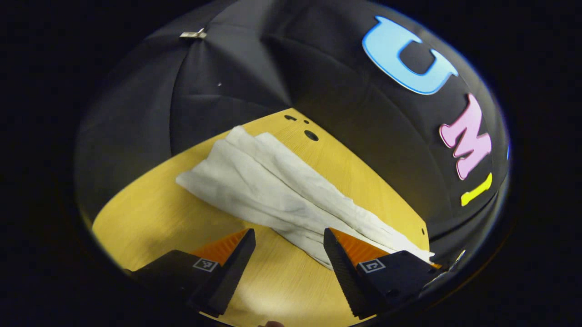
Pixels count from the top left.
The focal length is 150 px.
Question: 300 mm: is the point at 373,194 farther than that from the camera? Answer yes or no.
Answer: Yes

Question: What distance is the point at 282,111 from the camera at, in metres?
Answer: 0.486 m

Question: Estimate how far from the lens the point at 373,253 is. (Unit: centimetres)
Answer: 7.6 cm

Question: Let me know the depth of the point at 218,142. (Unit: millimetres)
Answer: 212 mm

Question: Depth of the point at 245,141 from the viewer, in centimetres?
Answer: 24.3 cm

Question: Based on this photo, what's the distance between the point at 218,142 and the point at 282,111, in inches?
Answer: 13.3 in

